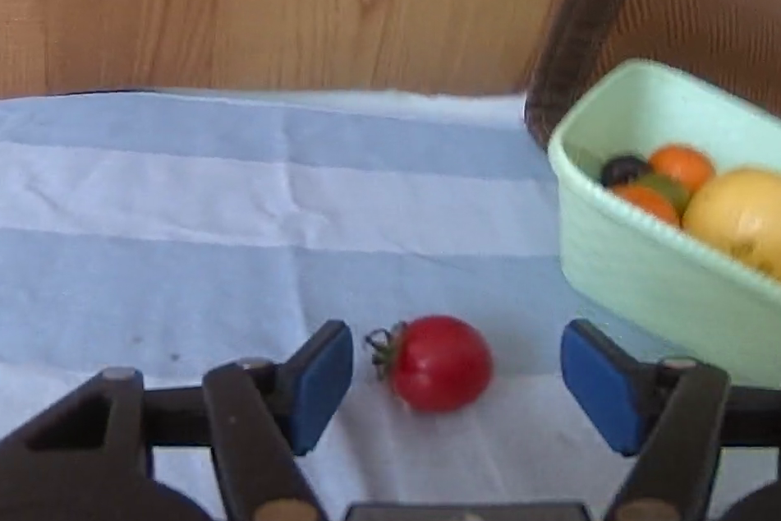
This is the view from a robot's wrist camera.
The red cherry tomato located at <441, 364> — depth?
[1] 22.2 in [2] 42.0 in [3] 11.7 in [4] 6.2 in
4

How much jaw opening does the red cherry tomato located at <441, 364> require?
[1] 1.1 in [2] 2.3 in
1

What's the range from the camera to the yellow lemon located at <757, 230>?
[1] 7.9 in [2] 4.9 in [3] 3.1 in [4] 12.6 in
1

